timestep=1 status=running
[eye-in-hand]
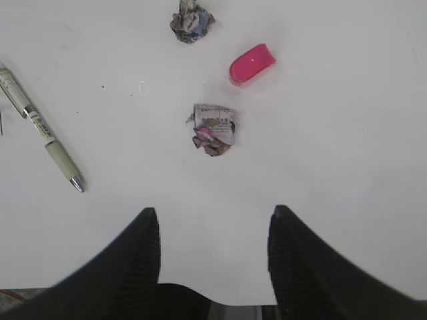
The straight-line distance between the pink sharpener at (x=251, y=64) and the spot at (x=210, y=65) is five centimetres.
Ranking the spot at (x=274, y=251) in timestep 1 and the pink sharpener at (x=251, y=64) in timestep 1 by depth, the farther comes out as the pink sharpener at (x=251, y=64) in timestep 1.
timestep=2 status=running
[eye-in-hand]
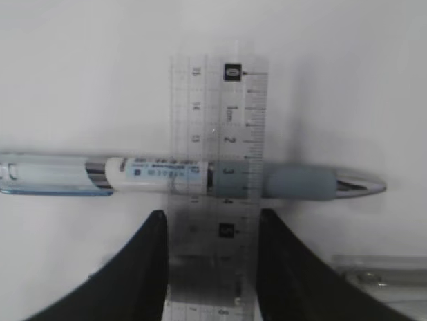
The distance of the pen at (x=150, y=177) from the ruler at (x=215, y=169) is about two centimetres.
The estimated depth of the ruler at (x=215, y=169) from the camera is eleven centimetres.
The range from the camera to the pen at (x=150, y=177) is eleven centimetres.
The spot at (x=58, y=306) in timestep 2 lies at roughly seven centimetres from the camera.
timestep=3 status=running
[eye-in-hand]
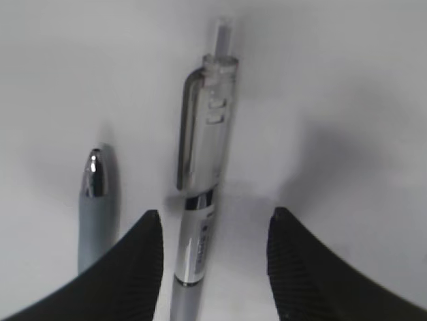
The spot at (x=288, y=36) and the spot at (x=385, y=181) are six centimetres apart.
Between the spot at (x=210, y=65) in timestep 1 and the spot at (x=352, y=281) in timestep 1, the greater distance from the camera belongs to the spot at (x=210, y=65) in timestep 1.
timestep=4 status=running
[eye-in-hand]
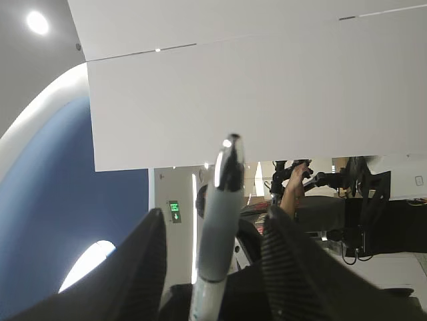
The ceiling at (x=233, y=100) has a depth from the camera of one hundred nine centimetres.
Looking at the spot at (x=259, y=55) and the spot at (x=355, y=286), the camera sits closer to the spot at (x=355, y=286).
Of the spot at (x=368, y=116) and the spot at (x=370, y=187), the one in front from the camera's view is the spot at (x=368, y=116).
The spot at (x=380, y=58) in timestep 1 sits twenty-eight centimetres from the camera.
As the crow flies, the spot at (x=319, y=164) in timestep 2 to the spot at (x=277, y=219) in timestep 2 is two centimetres.
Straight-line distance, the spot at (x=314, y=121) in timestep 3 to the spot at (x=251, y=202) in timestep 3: four centimetres.
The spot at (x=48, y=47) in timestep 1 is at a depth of thirty-one centimetres.
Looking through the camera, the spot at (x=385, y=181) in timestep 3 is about eleven centimetres away.
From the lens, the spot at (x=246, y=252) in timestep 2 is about twelve centimetres away.
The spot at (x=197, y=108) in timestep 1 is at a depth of twenty-eight centimetres.
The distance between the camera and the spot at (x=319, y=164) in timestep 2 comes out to eleven centimetres.
